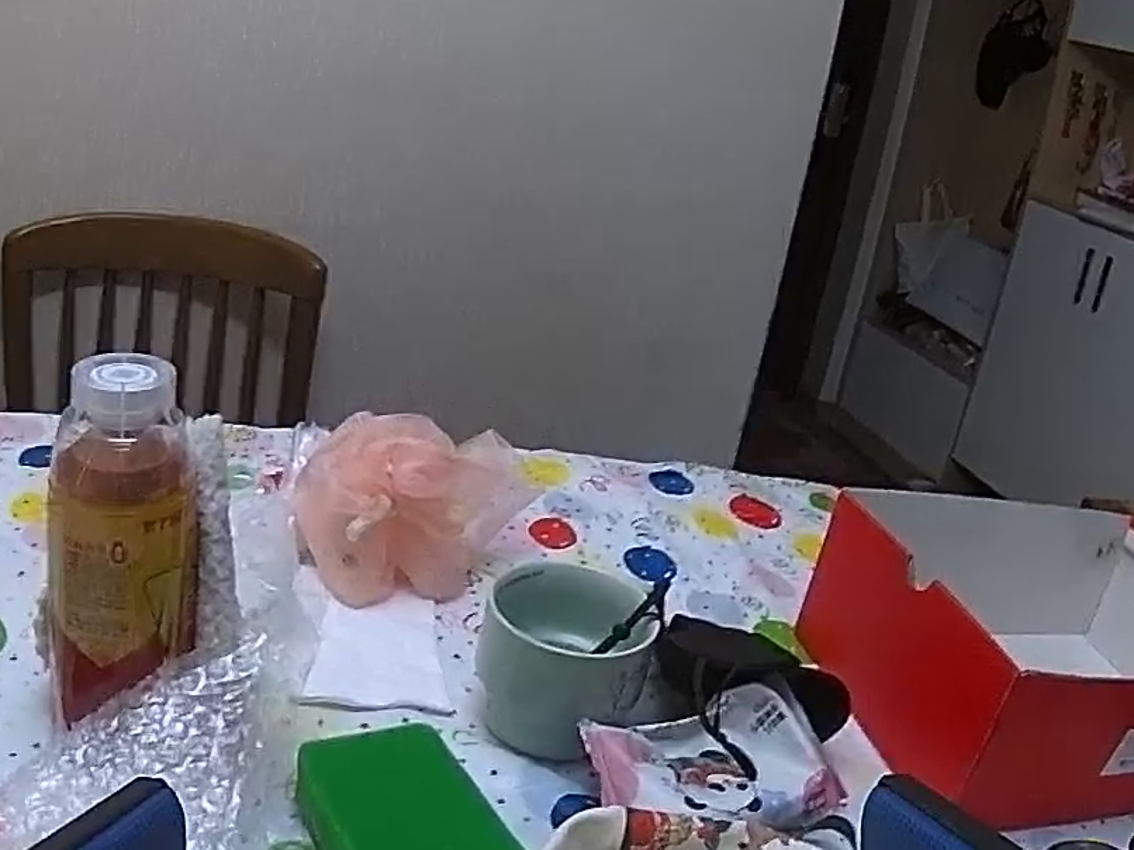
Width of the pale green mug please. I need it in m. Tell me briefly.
0.080 metres or so.
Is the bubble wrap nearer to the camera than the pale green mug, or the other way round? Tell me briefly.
The bubble wrap.
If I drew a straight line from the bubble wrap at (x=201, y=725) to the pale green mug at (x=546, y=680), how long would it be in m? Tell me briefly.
About 0.158 metres, straight-line.
